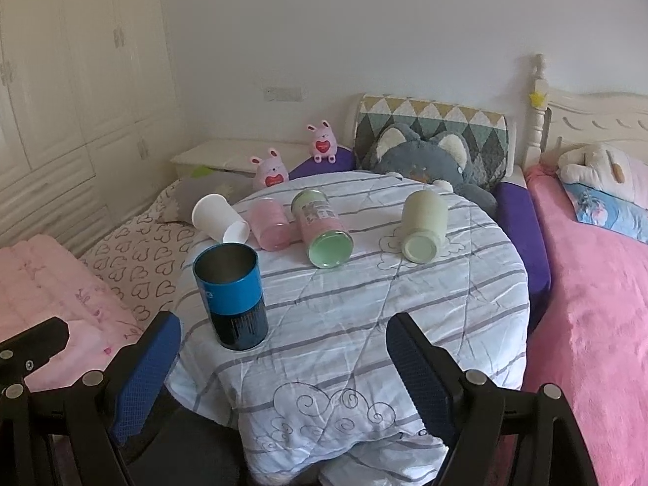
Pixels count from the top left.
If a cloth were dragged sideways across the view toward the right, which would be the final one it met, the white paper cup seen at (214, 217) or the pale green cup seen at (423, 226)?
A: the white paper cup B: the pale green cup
B
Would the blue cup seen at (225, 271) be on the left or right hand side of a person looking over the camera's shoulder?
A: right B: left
B
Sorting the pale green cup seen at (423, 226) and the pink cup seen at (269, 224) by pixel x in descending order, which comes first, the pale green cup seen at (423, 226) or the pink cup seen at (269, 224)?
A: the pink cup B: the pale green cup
B
